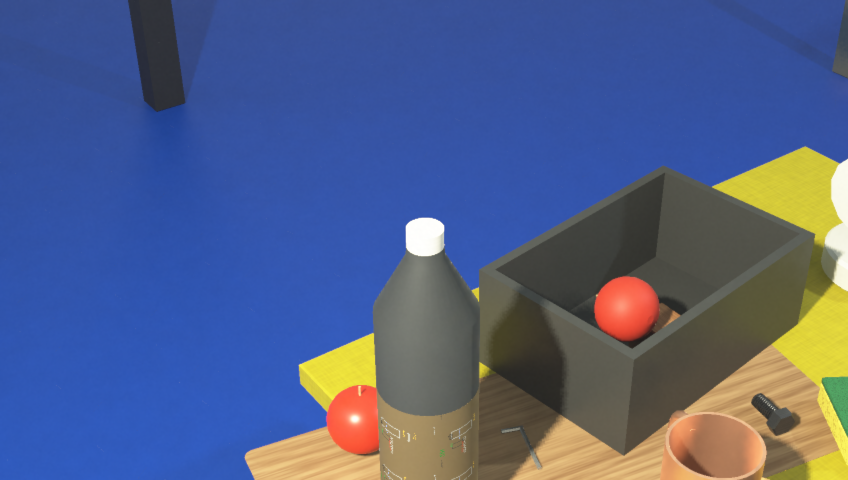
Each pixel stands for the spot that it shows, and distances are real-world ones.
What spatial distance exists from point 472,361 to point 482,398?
0.265m

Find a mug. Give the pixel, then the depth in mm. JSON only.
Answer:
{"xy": [711, 448], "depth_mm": 1092}

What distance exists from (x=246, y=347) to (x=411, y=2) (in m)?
1.779

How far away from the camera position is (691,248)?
140.3cm

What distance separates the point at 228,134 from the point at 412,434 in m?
2.262

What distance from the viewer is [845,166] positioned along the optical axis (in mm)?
1344

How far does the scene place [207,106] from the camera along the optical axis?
130.24 inches

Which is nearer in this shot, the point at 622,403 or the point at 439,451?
the point at 439,451

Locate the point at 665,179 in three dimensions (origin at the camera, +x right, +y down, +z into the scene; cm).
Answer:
(27.7, -6.9, 139.1)

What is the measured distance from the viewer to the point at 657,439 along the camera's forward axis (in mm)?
1195

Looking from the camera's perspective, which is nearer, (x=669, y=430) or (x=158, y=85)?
(x=669, y=430)

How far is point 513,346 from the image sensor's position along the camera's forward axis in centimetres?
124.1

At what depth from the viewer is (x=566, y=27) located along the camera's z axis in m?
3.707

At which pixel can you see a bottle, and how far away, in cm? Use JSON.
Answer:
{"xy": [427, 364], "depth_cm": 96.8}

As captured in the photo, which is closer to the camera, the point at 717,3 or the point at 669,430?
the point at 669,430

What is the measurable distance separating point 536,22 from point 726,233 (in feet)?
8.130

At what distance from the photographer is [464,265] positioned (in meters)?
2.661

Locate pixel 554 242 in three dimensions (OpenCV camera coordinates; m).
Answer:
(0.138, 0.003, 1.288)

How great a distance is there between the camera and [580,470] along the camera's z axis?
1161mm
